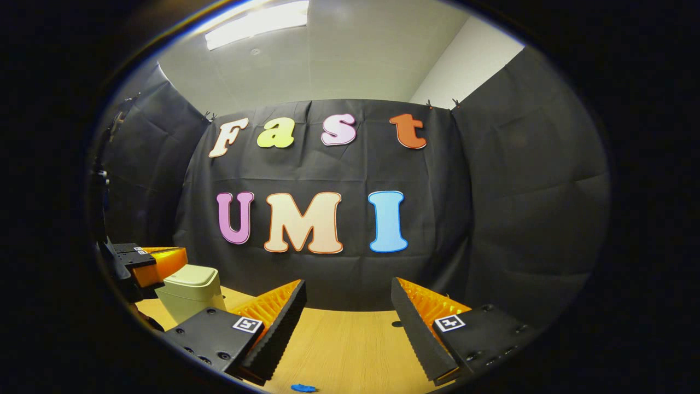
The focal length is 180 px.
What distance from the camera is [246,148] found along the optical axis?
0.947 m

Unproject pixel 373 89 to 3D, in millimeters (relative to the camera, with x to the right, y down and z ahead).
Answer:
(403, -2007, 2192)

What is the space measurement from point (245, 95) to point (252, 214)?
8.476ft

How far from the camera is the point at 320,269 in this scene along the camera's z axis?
76.7 centimetres

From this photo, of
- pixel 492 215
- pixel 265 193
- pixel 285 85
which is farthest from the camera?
pixel 285 85

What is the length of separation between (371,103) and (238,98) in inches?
97.98

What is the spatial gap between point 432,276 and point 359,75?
9.067 feet

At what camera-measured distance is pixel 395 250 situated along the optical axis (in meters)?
0.768

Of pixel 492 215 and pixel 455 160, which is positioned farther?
pixel 455 160

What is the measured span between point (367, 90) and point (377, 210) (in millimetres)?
2481

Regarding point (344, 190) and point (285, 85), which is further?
point (285, 85)

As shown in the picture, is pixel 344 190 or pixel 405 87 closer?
pixel 344 190

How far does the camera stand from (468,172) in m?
0.863

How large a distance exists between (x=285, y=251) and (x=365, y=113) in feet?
3.457

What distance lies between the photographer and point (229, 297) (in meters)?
0.663

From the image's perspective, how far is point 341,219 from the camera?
820 millimetres

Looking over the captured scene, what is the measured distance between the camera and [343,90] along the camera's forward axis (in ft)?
7.240

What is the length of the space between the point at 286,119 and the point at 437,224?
117.3 centimetres

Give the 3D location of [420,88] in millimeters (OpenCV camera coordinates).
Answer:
(1052, -1880, 1871)

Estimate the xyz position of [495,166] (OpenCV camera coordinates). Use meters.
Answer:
(0.756, -0.207, 0.643)

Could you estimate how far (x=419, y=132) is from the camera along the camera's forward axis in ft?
3.187

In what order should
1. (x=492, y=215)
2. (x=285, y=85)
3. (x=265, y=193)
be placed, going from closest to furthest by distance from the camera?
(x=492, y=215)
(x=265, y=193)
(x=285, y=85)

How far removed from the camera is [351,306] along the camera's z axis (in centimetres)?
72.8
